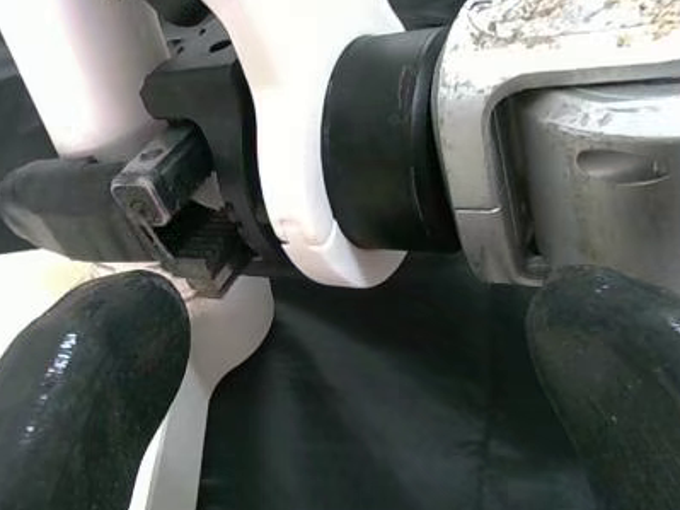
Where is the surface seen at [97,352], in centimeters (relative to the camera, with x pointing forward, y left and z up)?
(6.9, 2.5, -1.0)

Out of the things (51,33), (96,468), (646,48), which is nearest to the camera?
(96,468)

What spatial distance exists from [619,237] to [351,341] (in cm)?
10.6

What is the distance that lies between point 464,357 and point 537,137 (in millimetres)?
98

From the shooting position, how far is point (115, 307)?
0.258ft

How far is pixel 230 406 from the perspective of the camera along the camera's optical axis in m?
0.191

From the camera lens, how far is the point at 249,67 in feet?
0.401

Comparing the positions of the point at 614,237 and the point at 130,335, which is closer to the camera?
the point at 130,335

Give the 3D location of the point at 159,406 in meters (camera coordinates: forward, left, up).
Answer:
(0.085, 0.023, -0.019)

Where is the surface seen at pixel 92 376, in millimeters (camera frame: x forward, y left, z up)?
(67, 24, -12)

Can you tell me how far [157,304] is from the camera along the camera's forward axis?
86mm

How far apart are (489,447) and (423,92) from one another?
97mm

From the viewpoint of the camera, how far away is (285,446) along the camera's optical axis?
18.1 cm

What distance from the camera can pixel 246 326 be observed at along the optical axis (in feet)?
0.638

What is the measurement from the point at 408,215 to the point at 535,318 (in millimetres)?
36

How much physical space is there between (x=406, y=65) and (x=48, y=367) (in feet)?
0.257

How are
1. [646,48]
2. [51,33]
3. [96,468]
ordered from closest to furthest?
[96,468] → [646,48] → [51,33]

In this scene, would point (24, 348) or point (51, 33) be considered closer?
point (24, 348)

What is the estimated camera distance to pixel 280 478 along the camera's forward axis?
0.175 meters

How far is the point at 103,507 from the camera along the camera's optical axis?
6.7cm

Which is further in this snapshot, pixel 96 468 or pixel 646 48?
pixel 646 48

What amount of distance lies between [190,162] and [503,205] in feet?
0.200

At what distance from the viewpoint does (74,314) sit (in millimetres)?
75
